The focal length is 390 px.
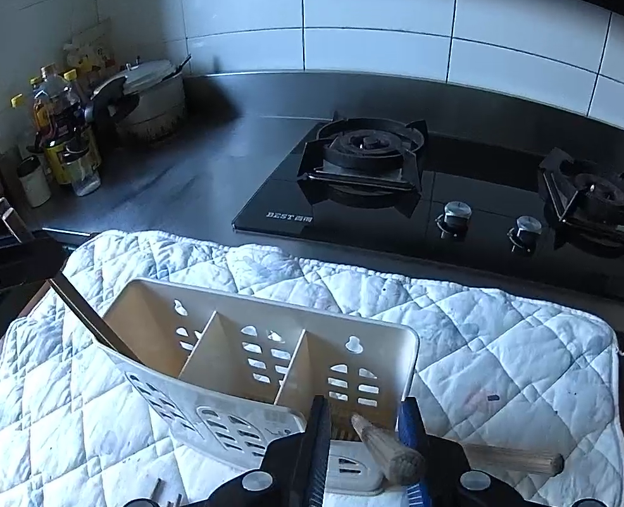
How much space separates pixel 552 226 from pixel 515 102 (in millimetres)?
333

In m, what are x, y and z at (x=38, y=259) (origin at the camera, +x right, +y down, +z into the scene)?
(-0.122, -0.002, 0.143)

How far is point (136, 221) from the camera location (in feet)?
2.040

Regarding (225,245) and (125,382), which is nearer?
(125,382)

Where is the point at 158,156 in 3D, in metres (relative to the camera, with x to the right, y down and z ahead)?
(-0.349, -0.228, 0.821)

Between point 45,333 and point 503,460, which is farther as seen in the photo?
point 45,333

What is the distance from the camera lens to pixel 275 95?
0.897 metres

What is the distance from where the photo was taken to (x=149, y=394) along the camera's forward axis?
0.780 feet

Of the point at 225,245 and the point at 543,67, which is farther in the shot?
the point at 543,67

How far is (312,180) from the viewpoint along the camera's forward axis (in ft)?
2.157

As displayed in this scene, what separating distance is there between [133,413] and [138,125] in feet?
2.400

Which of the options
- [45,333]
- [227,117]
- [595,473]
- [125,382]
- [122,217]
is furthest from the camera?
[227,117]

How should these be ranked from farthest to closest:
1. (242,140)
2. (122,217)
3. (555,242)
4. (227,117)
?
(227,117), (242,140), (122,217), (555,242)

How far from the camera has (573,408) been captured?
0.924ft

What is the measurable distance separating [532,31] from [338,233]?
60.6 cm

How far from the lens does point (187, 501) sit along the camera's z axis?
0.257m

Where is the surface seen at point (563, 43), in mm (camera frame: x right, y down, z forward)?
(495, -465, 603)

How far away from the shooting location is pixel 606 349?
1.076 feet

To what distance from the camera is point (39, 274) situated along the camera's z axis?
0.144 meters

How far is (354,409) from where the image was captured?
10.44 inches

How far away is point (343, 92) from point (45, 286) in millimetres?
714

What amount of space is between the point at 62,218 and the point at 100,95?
0.891 ft

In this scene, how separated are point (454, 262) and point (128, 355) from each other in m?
0.407
